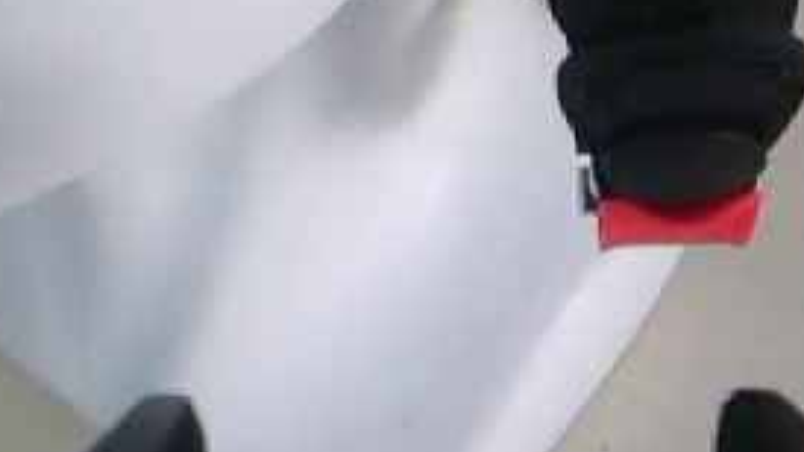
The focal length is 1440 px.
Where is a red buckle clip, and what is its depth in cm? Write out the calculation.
Position in the image: (679, 218)
Endpoints: (596, 227), (757, 215)
Size in the image = sqrt((757 - 596)**2 + (227 - 215)**2) = 161 px
Physical size ~ 2.3 cm
Distance from the camera = focal length * physical size / size in the image = 1440 * 2.3 / 161 = 20.6 cm
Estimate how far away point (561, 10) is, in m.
0.180
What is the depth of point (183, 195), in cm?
26.7
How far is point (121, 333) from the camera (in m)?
0.295
